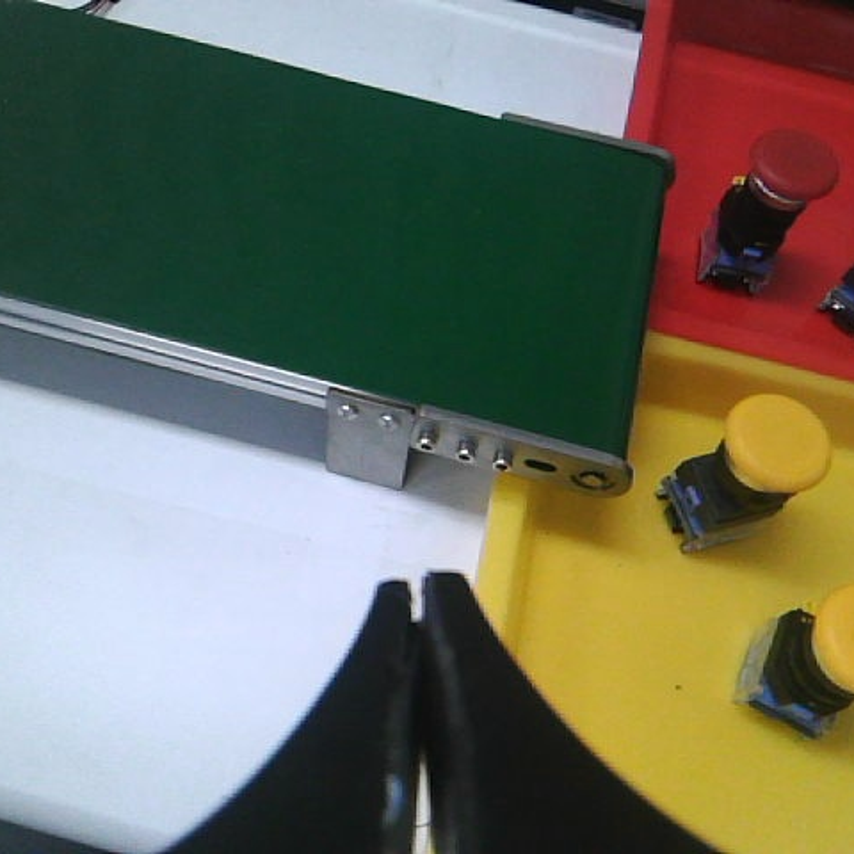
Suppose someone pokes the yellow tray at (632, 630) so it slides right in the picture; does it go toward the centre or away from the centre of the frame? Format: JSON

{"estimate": "away from the centre"}

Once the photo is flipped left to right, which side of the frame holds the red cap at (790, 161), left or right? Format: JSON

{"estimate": "left"}

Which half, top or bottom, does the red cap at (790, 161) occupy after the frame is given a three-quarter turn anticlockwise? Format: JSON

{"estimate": "bottom"}

